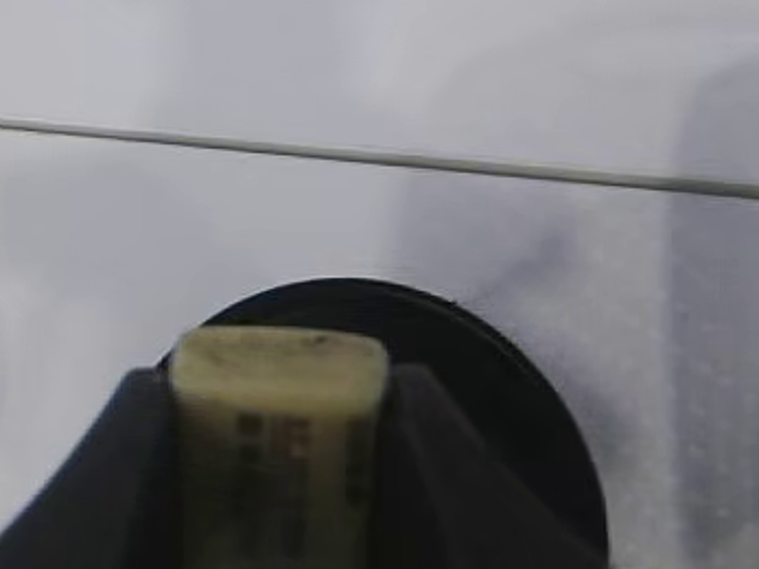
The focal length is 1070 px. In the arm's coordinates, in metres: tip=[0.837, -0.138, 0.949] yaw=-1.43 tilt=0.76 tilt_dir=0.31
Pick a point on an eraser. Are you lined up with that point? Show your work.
Eraser: pixel (276, 478)
Going straight down, the gripper lands at: (269, 398)
Error right in the image ≈ 0.003 m
Error up in the image ≈ -0.009 m
Image right, in the arm's axes = (cos(yaw), sin(yaw)) = (cos(-1.43), sin(-1.43)) = (0.140, -0.990)
Image up, in the arm's axes = (-sin(yaw), cos(yaw)) = (0.990, 0.140)
Move = error right × image right + error up × image up = 0.003 × (0.140, -0.990) + (-0.009) × (0.990, 0.140) = (-0.008, -0.004) m
New position = tip + move = (0.837, -0.138) + (-0.008, -0.004) = (0.829, -0.142) m
Distance to move = √((-0.008)² + (-0.004)²) = 0.009 m
Lined up (within 0.02 m)? 0.009 < 0.02, so yes
